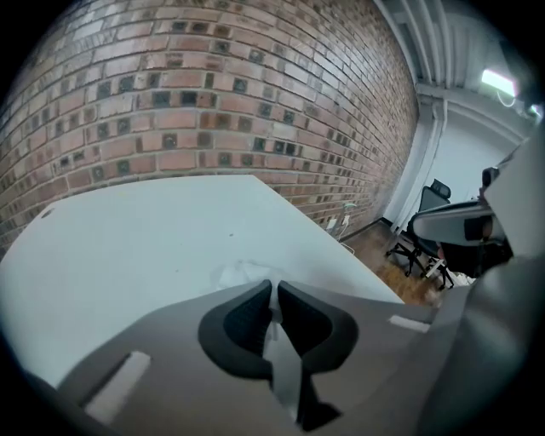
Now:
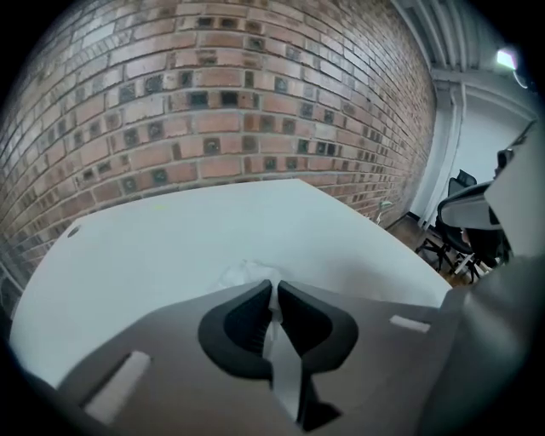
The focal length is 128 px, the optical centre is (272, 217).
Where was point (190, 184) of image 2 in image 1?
[148, 175]
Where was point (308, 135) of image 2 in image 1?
[265, 134]
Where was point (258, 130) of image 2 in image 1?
[213, 127]
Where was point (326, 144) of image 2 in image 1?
[285, 143]
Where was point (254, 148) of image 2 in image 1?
[208, 144]
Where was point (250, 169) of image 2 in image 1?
[205, 164]
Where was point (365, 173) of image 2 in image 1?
[330, 175]
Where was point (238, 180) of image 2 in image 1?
[192, 173]
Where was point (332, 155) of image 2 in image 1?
[291, 154]
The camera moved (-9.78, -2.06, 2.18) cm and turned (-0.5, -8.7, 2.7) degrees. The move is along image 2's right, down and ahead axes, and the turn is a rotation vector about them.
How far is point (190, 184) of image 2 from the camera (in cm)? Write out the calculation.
Same point in image 1: (148, 175)
Lens distortion: too large to triangulate
Depth: about 31.8 cm
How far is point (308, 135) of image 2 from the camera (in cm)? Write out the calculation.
Same point in image 1: (265, 134)
Lens distortion: too large to triangulate
Depth: about 38.0 cm
